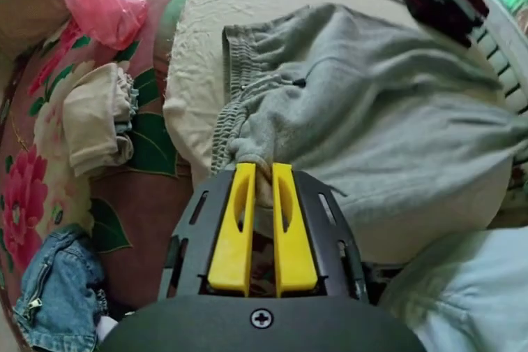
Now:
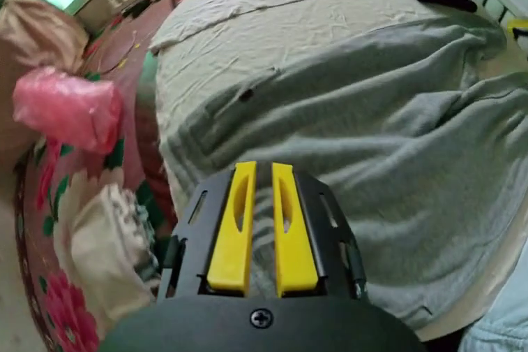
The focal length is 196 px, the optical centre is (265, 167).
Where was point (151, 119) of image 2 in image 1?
[171, 27]
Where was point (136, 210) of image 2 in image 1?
[130, 88]
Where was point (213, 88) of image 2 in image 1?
[225, 18]
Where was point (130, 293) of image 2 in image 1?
[101, 136]
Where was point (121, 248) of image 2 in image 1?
[111, 101]
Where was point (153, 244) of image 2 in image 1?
[133, 115]
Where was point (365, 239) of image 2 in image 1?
[288, 118]
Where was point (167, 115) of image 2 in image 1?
[185, 26]
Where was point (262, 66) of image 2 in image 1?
[265, 15]
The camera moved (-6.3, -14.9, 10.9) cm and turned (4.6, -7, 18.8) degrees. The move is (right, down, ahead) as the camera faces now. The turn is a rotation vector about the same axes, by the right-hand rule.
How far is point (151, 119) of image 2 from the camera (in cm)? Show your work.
Same point in image 1: (171, 27)
Lens distortion: too large to triangulate
Estimated depth ≈ 35.0 cm
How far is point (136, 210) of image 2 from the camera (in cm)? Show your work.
Same point in image 1: (130, 88)
Lens distortion: too large to triangulate
Estimated depth ≈ 37.5 cm
